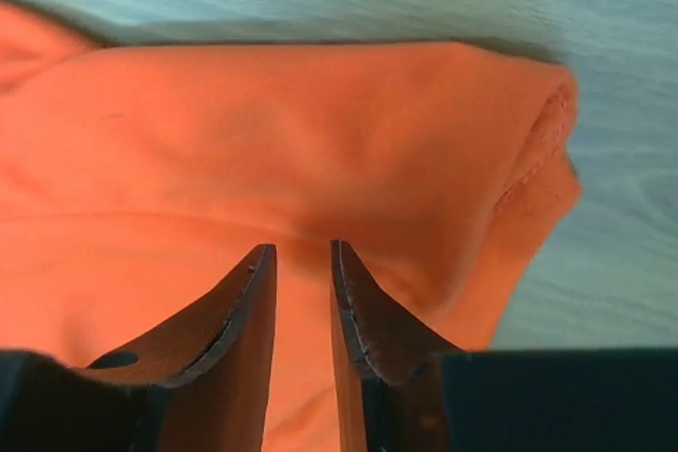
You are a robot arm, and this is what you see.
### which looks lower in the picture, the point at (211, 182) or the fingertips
In the picture, the fingertips appear lower than the point at (211, 182).

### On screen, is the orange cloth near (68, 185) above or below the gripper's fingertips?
In the image, the orange cloth near (68, 185) is above the gripper's fingertips.

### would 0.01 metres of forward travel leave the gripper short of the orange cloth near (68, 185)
Yes.

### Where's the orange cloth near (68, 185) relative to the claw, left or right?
Left, no doubt.

